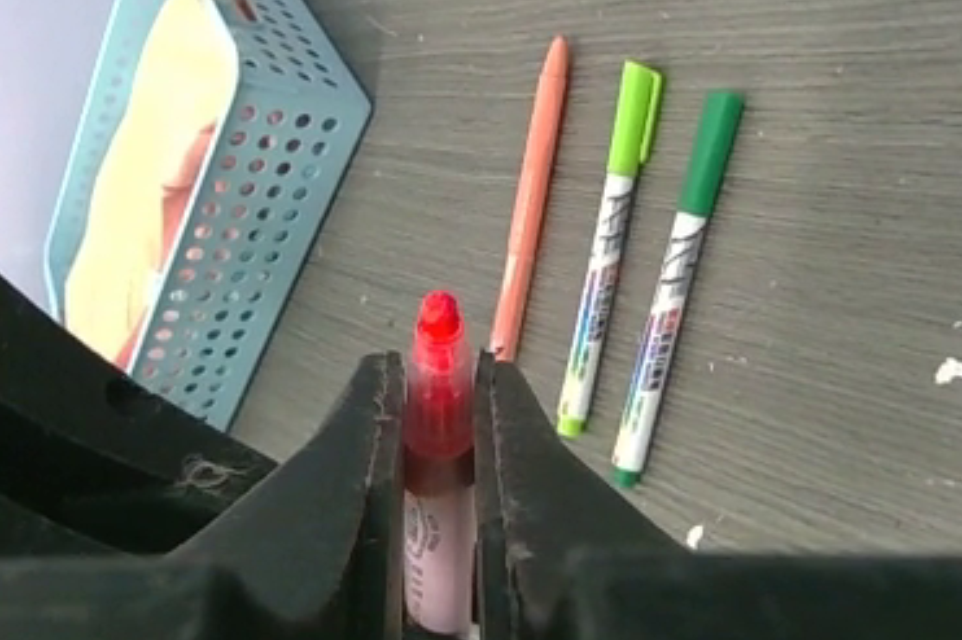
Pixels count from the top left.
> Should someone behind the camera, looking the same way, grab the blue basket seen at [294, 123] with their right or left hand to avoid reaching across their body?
left
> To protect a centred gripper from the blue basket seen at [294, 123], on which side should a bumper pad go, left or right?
left
